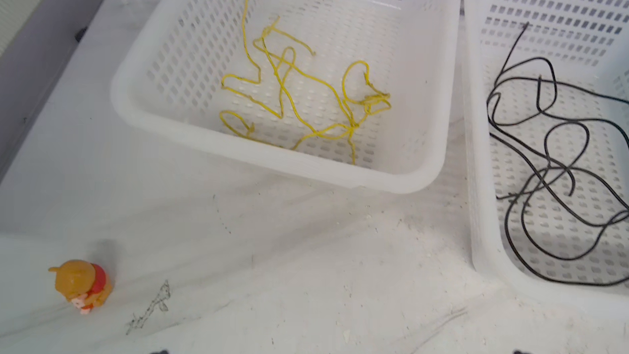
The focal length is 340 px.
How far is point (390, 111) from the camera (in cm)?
39.1
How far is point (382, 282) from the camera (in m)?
0.319
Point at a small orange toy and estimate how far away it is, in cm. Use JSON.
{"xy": [85, 285], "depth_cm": 26.6}
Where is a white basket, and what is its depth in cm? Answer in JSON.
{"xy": [624, 36], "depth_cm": 41.5}
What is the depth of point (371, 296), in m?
0.313
